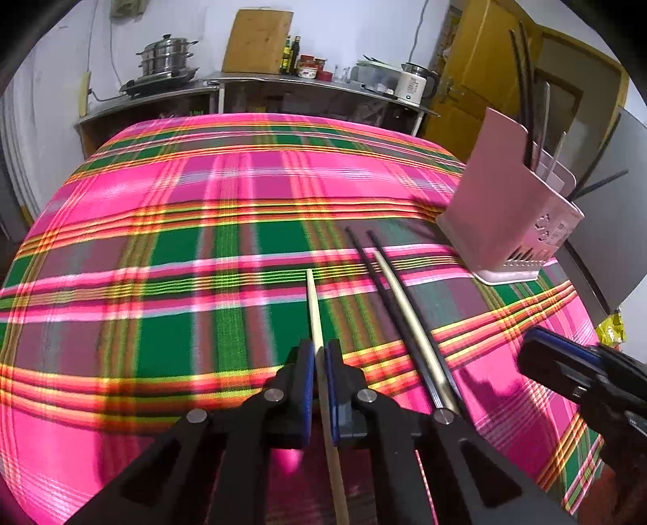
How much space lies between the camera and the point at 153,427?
0.275 feet

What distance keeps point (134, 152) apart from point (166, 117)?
2.992ft

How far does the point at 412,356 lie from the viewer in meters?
0.135

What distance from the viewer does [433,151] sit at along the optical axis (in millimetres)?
459

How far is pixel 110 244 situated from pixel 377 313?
20.4 centimetres

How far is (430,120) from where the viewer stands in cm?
112.0

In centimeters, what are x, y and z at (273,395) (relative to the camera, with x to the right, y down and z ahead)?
(-1.6, 3.9, 7.9)

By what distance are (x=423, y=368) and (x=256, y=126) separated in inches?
15.83

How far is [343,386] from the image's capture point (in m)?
0.084

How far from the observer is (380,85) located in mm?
1026

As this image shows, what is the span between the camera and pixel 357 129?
42.5 cm

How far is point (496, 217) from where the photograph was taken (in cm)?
16.7

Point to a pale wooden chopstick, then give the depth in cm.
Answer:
[313, 303], 14.4 cm

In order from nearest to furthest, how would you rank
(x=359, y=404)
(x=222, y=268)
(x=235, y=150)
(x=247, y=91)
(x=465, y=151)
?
(x=359, y=404) < (x=222, y=268) < (x=235, y=150) < (x=247, y=91) < (x=465, y=151)

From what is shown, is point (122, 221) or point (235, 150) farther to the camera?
point (235, 150)

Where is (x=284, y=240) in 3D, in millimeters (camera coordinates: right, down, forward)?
(-26, -30, 174)

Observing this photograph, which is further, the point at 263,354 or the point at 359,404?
the point at 263,354

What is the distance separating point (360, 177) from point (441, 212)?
10.2 centimetres
